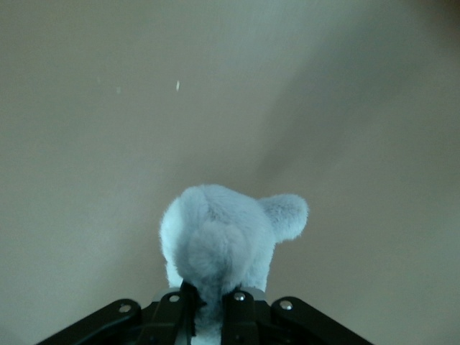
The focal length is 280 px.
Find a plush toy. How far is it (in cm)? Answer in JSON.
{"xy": [219, 233], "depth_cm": 13.9}
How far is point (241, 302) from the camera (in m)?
0.113
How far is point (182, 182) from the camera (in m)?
0.340
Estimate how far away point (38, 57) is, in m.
0.309
